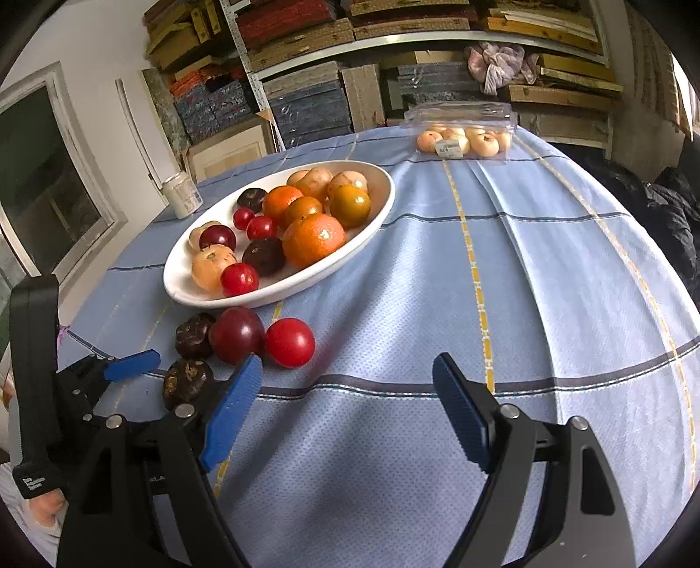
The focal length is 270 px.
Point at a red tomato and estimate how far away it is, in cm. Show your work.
Position in the image: (290, 344)
Endpoints: (278, 320), (301, 365)
Span in pixels = sqrt((301 - 278)^2 + (365 - 320)^2) = 51 px
Real span: about 3.2 cm
Distance = focal length * real span / span in pixels = 270 * 3.2 / 51 = 16.9 cm
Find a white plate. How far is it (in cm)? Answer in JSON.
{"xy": [290, 281], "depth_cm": 17.2}
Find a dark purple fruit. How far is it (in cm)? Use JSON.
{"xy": [263, 255], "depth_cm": 22.2}
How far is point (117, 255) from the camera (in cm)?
103.6
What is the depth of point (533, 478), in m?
0.082
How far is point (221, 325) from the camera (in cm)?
16.3
